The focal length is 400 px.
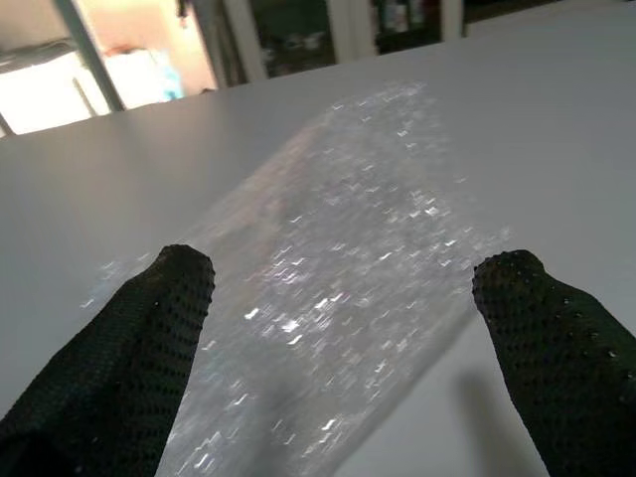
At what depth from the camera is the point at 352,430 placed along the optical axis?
0.498 ft

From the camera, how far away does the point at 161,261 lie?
0.086 metres

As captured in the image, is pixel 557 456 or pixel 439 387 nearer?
pixel 557 456

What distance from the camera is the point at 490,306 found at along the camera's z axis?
0.093 meters

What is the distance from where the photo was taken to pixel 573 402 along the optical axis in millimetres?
65

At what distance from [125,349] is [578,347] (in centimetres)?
7.2

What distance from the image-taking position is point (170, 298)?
7.5 centimetres

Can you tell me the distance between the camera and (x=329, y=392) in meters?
0.162

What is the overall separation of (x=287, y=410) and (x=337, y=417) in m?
0.020

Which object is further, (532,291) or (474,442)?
(474,442)

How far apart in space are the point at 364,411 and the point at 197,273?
10.1 centimetres

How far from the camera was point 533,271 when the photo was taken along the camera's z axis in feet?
0.274

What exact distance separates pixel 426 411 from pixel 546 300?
0.311 ft

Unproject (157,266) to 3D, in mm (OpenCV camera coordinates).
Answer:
(-34, 7, 85)

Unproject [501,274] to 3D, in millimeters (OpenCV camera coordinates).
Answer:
(40, 9, 90)

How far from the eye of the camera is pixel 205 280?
0.093 m

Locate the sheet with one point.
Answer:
(338, 289)
